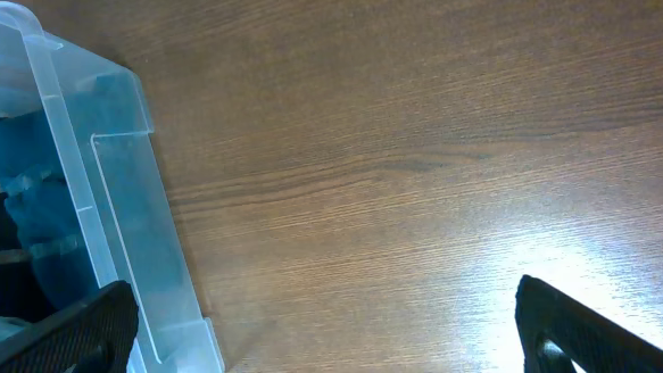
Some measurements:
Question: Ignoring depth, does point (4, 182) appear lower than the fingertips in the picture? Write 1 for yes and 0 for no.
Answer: 0.

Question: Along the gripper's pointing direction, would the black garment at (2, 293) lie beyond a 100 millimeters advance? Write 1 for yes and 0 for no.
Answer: 1

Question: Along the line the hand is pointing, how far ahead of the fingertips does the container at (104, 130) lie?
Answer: 218 millimeters.

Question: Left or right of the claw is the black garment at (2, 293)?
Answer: Left.

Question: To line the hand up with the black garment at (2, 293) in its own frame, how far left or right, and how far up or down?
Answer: 300 millimeters to the left, 187 millimeters down.

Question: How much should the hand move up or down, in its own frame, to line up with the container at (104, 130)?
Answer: 28 millimeters down.

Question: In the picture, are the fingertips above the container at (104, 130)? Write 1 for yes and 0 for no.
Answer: 0.

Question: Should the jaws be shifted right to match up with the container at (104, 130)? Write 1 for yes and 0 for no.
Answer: 0

